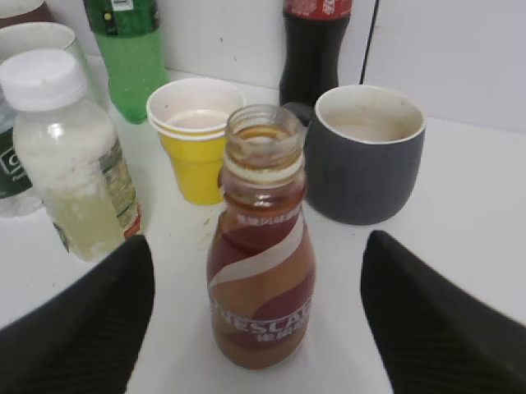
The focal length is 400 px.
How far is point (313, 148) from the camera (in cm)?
28.7
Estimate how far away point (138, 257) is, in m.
0.105
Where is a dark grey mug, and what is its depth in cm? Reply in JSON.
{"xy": [364, 143], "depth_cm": 25.7}
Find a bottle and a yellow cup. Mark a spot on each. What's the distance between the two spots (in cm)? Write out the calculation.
Bottle: at (261, 266), depth ≈ 17.0 cm
Yellow cup: at (189, 111), depth ≈ 32.1 cm
Gap in the image plane ≈ 10.9 cm
Depth gap = 32.1 − 17.0 = 15.1 cm
Straight-line distance = √(gap in the image plane² + depth gap²) = √(10.9² + 15.1²) = 18.6 cm
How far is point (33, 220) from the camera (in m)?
0.309
